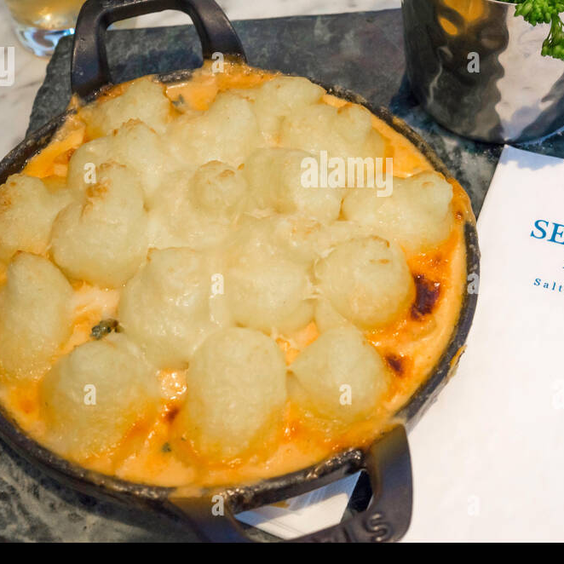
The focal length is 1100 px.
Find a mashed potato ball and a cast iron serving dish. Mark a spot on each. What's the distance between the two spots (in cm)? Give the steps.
Mashed potato ball: at (234, 392), depth ~ 29.6 cm
Cast iron serving dish: at (250, 494), depth ~ 29.0 cm
Difference across the image ~ 2.7 cm
Depth difference = 29.6 - 29.0 = 0.6 cm
Total distance = sqrt(difference across the image**2 + depth difference**2) = sqrt(2.7**2 + 0.6**2) = 2.8 cm
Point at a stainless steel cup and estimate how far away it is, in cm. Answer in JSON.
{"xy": [486, 57], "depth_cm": 37.7}
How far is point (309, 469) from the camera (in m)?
0.294
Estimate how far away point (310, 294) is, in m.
0.322
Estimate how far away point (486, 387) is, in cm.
34.9
